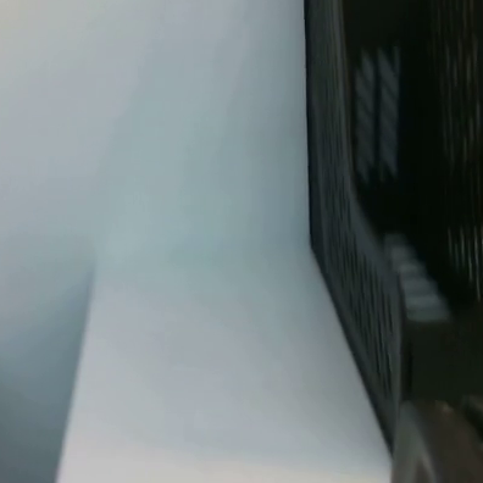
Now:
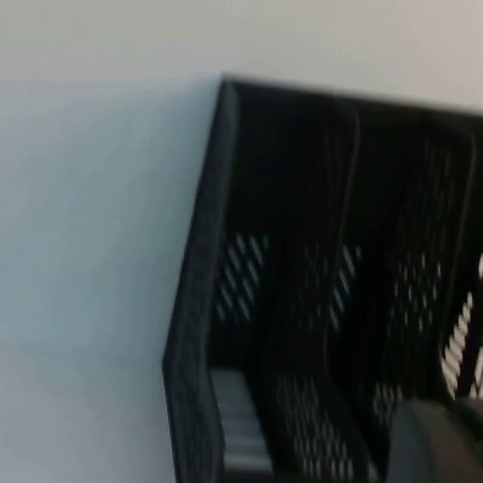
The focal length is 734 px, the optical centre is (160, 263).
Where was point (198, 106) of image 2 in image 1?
out of view
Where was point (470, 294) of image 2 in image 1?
out of view
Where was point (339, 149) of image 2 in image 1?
out of view
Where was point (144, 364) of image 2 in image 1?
[293, 241]
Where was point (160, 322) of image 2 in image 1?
[301, 194]
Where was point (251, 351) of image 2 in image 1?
[410, 203]
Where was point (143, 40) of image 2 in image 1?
out of view
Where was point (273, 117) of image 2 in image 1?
out of view
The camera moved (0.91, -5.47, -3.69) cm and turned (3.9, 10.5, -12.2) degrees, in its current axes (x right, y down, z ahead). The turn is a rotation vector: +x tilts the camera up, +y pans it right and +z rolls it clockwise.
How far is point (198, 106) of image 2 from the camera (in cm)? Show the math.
In image 1: out of view, so can't triangulate
Depth by eye: about 57.8 cm
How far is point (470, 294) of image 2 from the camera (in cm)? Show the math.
In image 1: out of view, so can't triangulate
Depth by eye: about 59.1 cm
